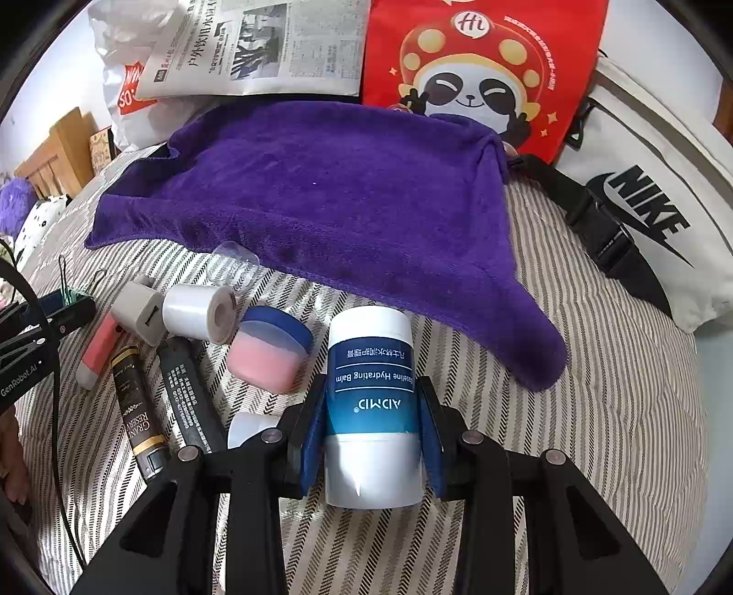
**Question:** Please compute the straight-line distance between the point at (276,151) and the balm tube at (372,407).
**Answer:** Approx. 25.5 centimetres

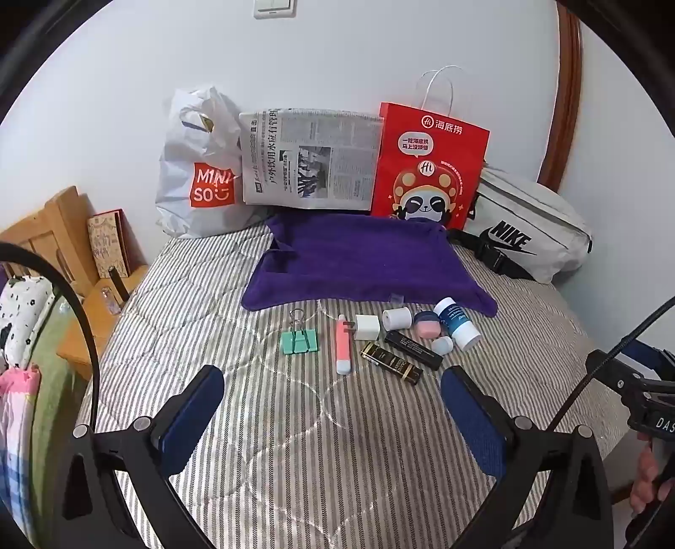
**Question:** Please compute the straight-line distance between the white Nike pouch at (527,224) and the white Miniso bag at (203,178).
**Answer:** Approx. 66.1 centimetres

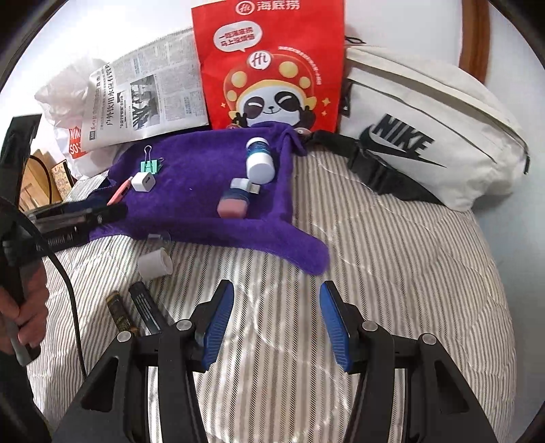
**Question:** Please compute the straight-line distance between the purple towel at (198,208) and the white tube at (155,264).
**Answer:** Approx. 9.7 centimetres

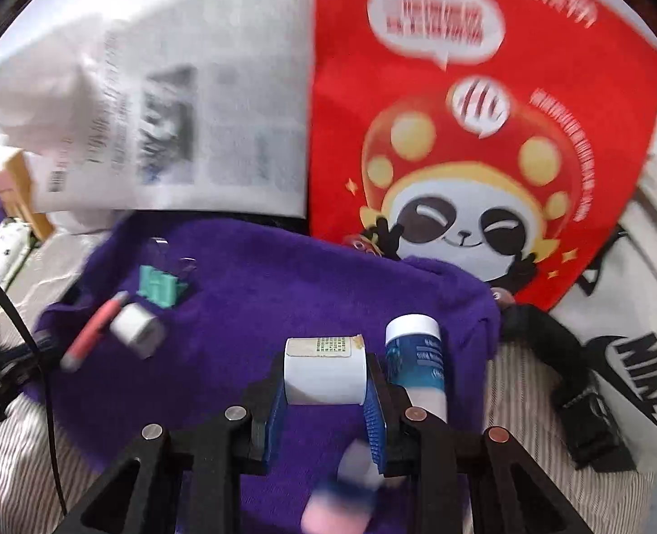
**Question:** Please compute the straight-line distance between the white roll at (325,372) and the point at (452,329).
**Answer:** Approx. 11.7 centimetres

